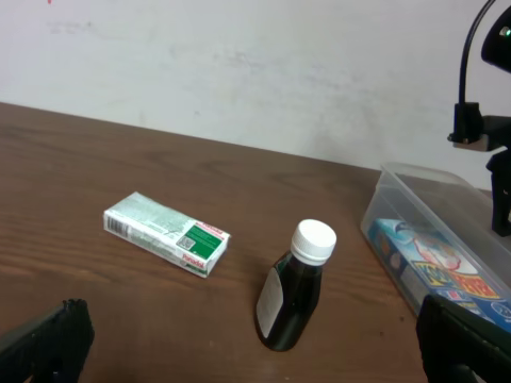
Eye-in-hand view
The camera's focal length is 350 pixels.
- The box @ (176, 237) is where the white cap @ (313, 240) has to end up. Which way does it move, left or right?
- Left
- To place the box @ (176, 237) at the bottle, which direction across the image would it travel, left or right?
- Right
